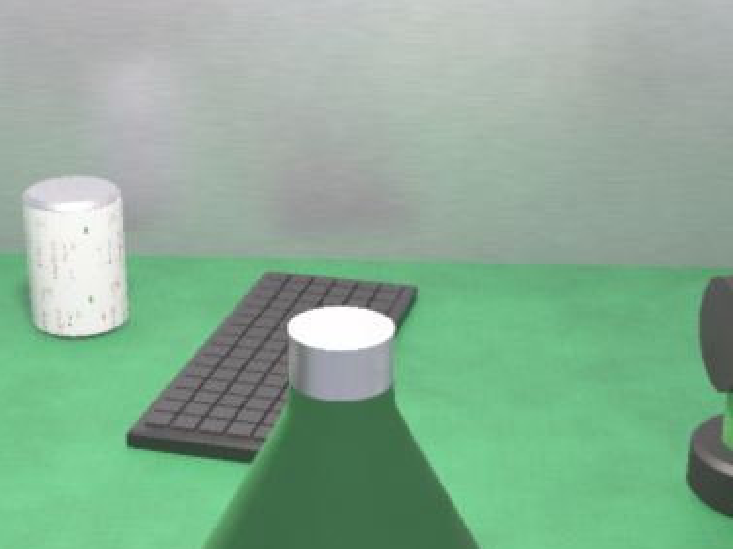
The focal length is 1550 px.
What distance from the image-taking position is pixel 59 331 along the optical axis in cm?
118.4

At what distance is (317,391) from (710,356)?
0.565 m

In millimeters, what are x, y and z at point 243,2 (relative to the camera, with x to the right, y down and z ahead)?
(-101, -222, 1272)

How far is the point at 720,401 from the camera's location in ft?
3.601

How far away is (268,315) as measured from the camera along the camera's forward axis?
119.2 centimetres

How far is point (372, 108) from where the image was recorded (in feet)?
4.267

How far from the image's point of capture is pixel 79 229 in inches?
45.40

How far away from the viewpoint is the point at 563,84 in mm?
1287

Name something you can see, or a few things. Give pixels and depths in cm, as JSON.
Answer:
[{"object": "can", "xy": [75, 256], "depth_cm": 116.0}]

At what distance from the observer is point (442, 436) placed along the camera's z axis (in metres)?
1.044

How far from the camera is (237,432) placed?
101.1 cm

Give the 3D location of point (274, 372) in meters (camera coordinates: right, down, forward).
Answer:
(-0.065, 0.070, 1.097)
